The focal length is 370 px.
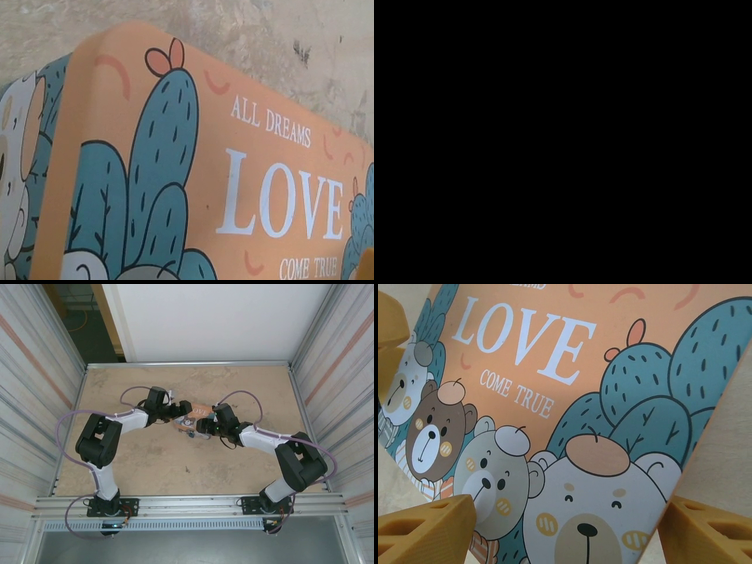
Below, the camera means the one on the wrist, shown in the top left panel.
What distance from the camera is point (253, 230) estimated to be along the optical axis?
0.388ft

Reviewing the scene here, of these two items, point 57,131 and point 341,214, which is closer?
point 57,131

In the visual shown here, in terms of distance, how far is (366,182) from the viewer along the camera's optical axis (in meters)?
0.201

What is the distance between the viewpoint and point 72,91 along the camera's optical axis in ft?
0.280

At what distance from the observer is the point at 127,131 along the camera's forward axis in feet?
0.276

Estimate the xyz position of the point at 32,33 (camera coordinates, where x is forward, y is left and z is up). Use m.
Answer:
(0.142, 0.062, 0.042)

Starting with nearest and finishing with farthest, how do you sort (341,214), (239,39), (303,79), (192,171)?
1. (192,171)
2. (341,214)
3. (239,39)
4. (303,79)

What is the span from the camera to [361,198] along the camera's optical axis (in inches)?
7.62

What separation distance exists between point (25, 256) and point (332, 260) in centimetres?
13.1

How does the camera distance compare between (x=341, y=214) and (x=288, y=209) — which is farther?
(x=341, y=214)

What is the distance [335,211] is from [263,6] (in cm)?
17.2

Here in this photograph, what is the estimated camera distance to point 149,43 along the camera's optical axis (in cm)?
9.6

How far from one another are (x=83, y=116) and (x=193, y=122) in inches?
1.31

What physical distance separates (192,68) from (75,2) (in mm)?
83

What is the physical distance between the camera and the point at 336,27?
1.262 feet

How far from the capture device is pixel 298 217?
0.465 feet

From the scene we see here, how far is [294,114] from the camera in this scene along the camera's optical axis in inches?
5.67

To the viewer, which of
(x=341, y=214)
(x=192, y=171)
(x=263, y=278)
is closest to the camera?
(x=192, y=171)

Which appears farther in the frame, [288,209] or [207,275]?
[288,209]

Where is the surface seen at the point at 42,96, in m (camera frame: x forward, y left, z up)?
(0.101, 0.041, 0.012)

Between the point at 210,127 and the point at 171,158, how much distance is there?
0.060 ft

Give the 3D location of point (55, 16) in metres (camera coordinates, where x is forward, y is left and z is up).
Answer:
(0.149, 0.055, 0.052)

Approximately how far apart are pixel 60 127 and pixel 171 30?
0.131 m
